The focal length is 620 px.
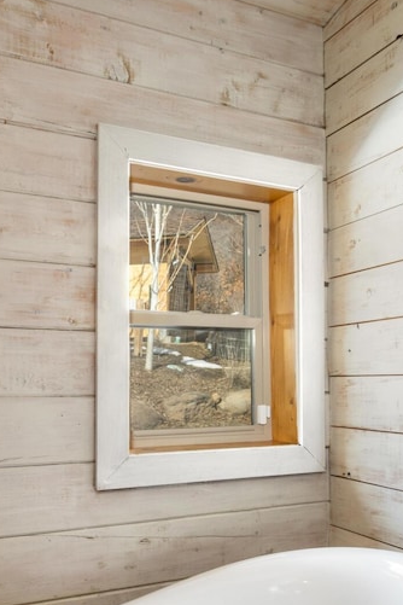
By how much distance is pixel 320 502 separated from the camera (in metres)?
1.91

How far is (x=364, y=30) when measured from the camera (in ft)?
6.55

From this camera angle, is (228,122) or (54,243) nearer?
(54,243)

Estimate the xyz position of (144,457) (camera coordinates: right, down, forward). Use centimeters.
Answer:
(-16, 42, 164)

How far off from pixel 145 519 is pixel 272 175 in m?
1.10

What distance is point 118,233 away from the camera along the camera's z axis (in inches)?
67.6

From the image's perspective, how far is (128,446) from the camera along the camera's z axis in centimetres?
163

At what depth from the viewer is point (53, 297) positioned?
63.8 inches

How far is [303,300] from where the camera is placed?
199 centimetres

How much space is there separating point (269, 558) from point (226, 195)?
1.16 m

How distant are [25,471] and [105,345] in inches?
15.1

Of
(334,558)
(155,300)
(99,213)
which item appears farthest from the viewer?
(155,300)

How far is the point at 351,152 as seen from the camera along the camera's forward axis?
1997 mm

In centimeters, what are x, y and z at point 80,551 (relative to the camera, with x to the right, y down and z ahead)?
(-32, 65, 154)

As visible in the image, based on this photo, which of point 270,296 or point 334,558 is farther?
point 270,296

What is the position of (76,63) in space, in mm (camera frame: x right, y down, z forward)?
(-328, -612, 1753)

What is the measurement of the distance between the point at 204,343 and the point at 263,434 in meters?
0.36

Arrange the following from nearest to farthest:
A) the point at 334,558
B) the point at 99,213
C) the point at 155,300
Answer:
the point at 334,558, the point at 99,213, the point at 155,300

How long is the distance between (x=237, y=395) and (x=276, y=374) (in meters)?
0.15

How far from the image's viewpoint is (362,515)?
1.80 metres

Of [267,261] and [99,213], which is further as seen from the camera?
[267,261]

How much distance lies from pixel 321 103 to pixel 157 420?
1148 mm

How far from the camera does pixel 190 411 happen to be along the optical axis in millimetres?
1953
